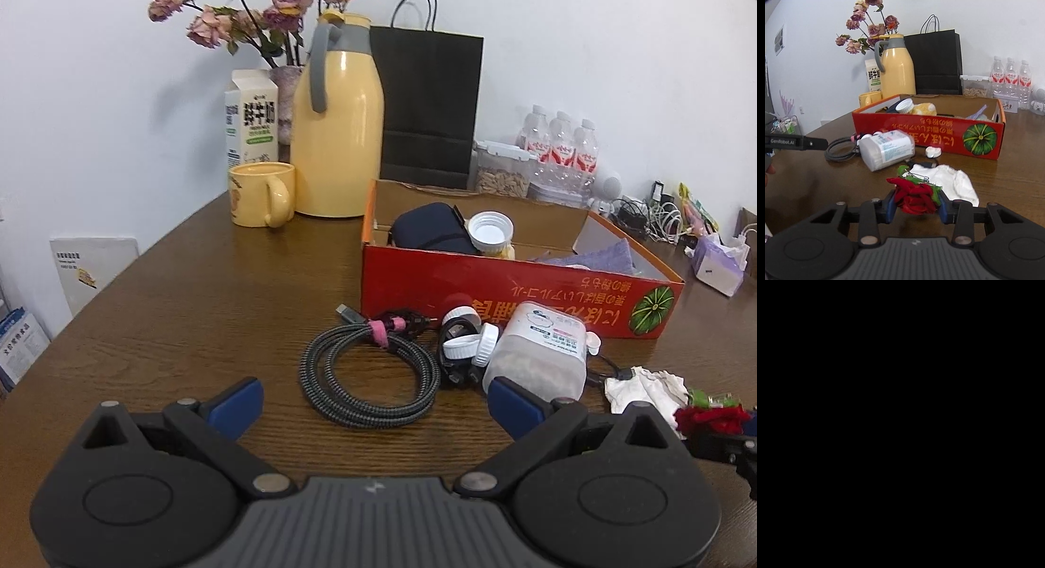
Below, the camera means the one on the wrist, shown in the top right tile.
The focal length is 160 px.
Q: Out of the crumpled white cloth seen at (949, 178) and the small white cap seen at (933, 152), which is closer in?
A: the crumpled white cloth
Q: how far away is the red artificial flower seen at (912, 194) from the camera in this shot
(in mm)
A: 119 mm
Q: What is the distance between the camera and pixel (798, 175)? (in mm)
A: 282 mm
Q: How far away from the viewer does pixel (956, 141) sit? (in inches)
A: 10.7 in
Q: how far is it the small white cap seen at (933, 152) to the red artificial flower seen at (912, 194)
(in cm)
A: 17.0 cm
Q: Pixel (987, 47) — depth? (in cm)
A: 56.1 cm
